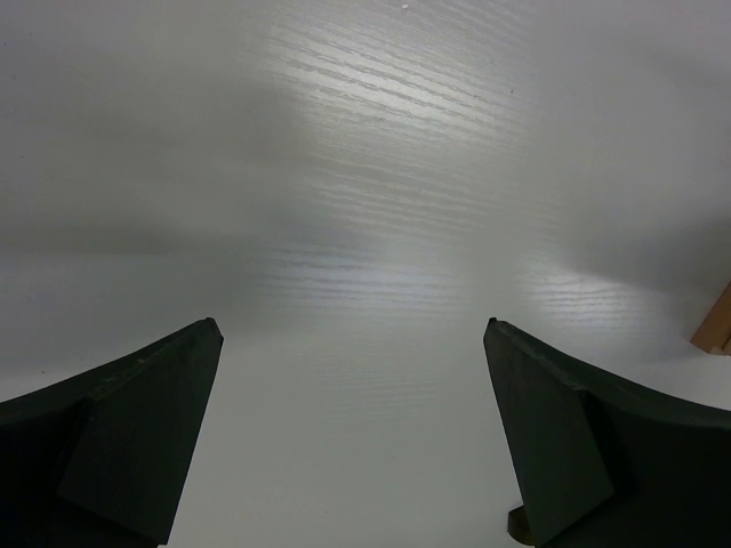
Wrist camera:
The surface at (570, 489) is less than 60 mm from camera, true? Return a boolean.
false
Estimate the distance between the camera and the surface at (593, 379). Measure in millimetres. No need to be exact. Answer in a sentence.
It's roughly 91 mm from the lens.
Range to the surface at (57, 110), in millimetres? No need to be exact. Answer in a sentence.
I'd say 137 mm.
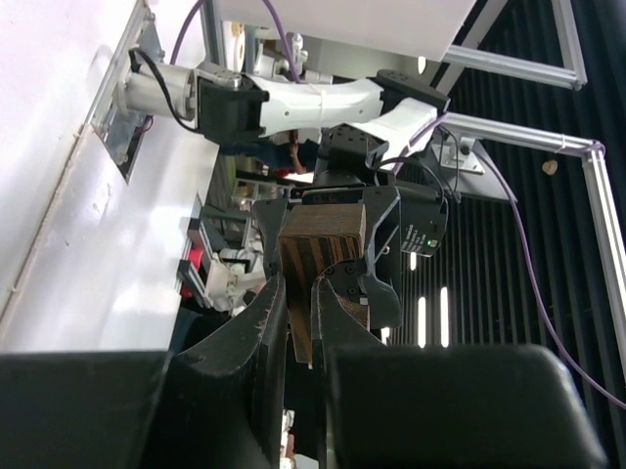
The surface at (367, 188) is less than 100 mm from camera, true? Return a boolean.
false
Estimate the distance between the camera and the surface at (271, 269). Measure in millimetres. No need to be exact. Answer in a sentence.
It's roughly 172 mm from the lens.
Range to the surface at (494, 207), in millimetres? No need to be exact. Answer in a sentence.
I'd say 3472 mm.
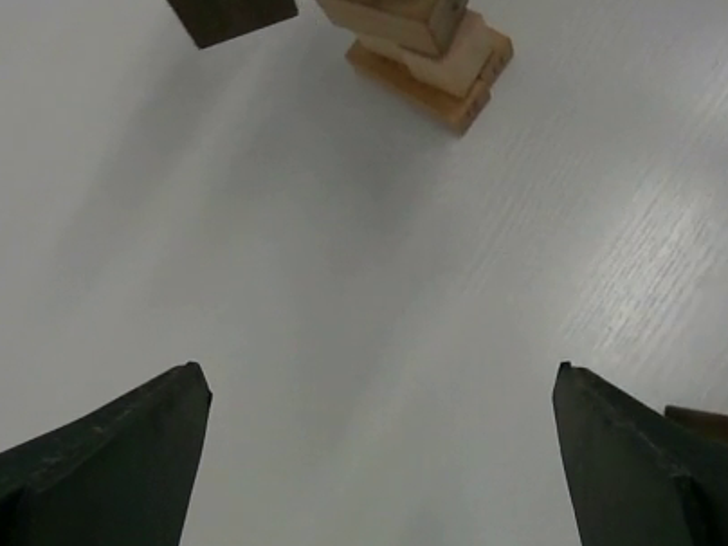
The surface at (208, 278) is less than 790 mm from camera, true? Return a boolean.
true
Estimate the distance between the camera and the surface at (609, 292). Measure in millimetres. No need to be exact. Answer in a sentence.
It's roughly 302 mm from the lens.
Range to the surface at (298, 292), in millimetres? No need to be exact. Answer in a sentence.
I'd say 356 mm.
